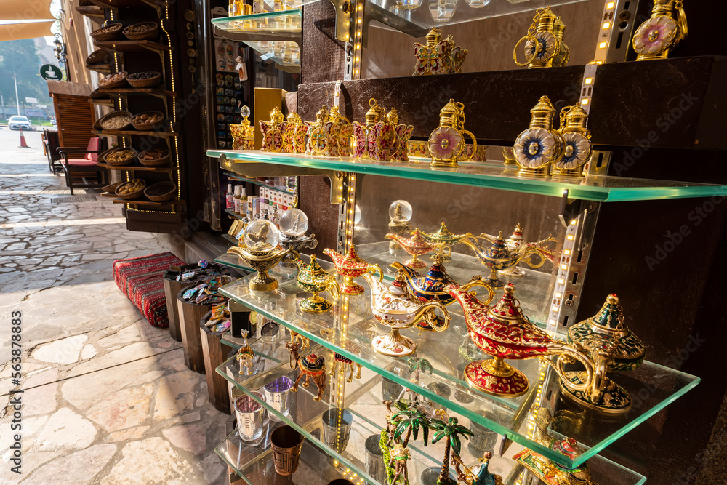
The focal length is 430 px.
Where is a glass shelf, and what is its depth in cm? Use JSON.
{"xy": [452, 366], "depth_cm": 47.5}
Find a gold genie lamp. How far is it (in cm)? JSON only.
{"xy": [511, 344], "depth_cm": 39.4}
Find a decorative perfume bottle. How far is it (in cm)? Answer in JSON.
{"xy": [539, 142], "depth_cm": 38.9}
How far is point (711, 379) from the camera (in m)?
0.444
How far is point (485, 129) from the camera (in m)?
0.513
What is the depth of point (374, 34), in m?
0.652
